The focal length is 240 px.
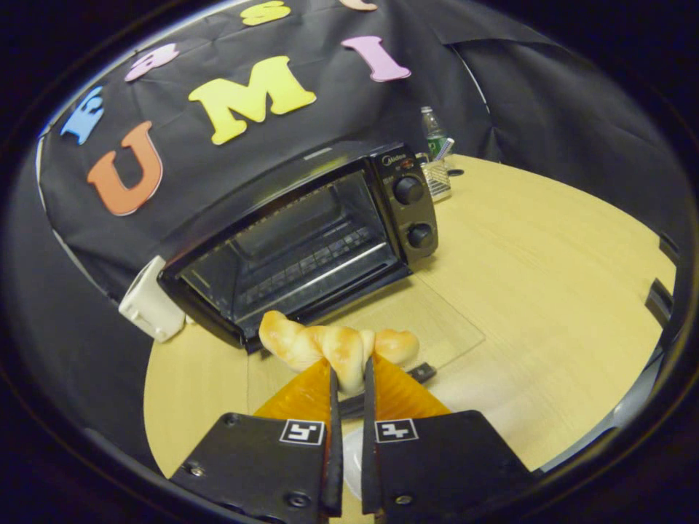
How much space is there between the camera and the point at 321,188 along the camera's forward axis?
23.1cm

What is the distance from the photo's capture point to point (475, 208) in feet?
1.355

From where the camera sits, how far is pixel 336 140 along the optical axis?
0.644 meters

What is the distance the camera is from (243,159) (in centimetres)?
59.4

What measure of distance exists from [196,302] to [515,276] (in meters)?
0.421

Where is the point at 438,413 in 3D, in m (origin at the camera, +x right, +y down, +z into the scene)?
(0.037, 0.069, 0.070)

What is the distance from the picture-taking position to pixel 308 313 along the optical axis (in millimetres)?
309

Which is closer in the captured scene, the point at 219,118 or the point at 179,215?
the point at 219,118

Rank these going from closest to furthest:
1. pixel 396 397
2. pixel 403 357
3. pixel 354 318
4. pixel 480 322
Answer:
pixel 396 397 < pixel 403 357 < pixel 480 322 < pixel 354 318

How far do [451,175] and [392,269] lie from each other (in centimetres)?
43.3

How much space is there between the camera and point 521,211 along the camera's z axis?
1.154 feet

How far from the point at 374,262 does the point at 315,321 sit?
0.419ft

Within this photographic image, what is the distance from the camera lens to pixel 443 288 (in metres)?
0.299

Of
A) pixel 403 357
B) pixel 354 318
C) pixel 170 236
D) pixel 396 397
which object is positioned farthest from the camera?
pixel 170 236

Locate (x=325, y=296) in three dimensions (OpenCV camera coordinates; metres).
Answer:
(-0.032, 0.053, 0.313)

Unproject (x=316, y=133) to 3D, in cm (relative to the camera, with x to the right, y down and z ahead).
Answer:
(-10.2, -45.4, 61.7)

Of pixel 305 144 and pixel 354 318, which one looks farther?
pixel 305 144

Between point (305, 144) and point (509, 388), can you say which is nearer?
point (509, 388)

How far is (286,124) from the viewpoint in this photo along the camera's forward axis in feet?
1.897

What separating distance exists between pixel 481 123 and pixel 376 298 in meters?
1.009

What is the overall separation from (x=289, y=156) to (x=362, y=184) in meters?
0.499

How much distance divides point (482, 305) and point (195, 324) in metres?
0.565

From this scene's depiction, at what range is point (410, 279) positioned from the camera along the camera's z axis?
13.20 inches
